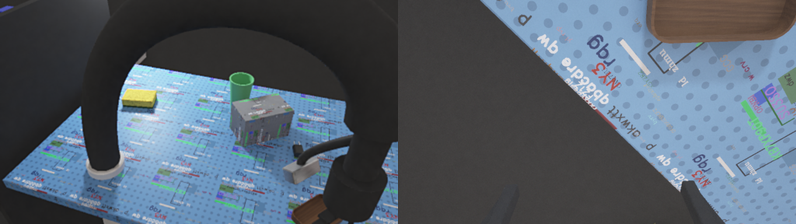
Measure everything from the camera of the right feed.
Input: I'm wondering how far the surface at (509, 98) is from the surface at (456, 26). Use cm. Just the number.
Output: 36.6
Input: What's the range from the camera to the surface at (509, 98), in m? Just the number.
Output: 1.115
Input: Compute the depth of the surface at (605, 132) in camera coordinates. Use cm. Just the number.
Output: 122.5
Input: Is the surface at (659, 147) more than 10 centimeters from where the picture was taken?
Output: yes
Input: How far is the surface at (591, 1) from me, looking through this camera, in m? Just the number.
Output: 0.161
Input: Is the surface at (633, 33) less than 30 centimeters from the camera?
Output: yes
